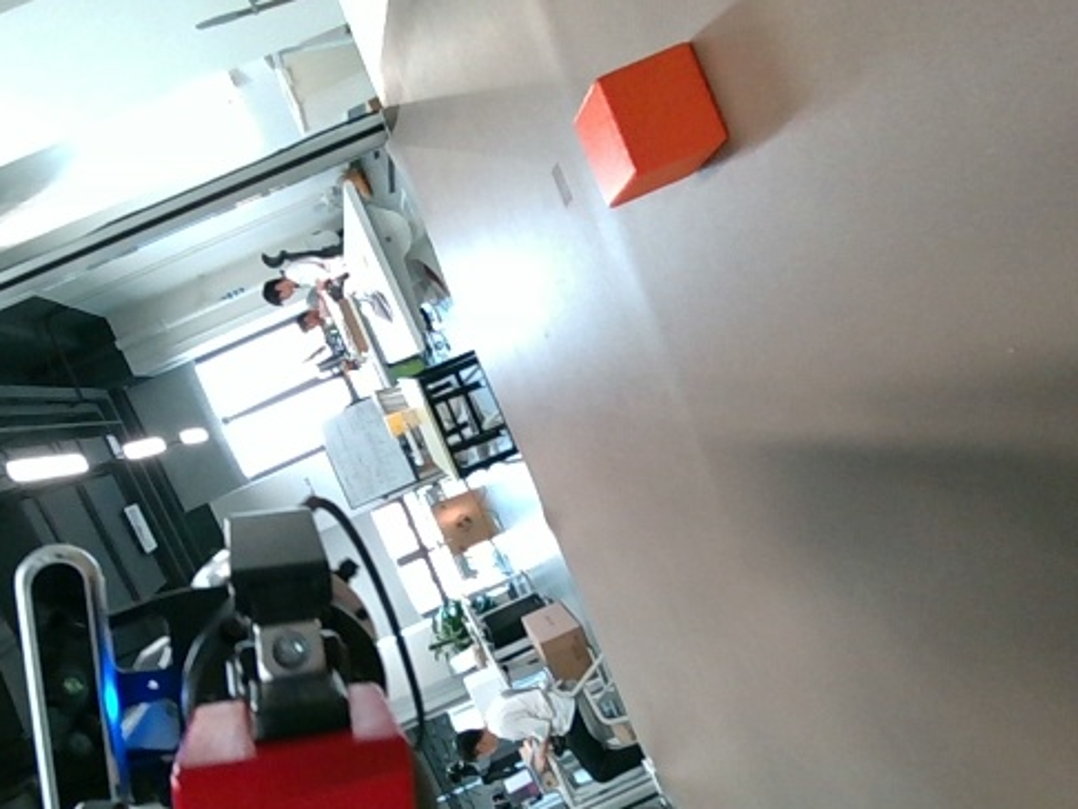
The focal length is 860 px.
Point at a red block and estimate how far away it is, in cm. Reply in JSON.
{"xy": [651, 125], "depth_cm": 40.3}
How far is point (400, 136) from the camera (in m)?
1.227
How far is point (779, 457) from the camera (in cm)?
49.1
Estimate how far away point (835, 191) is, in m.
0.345
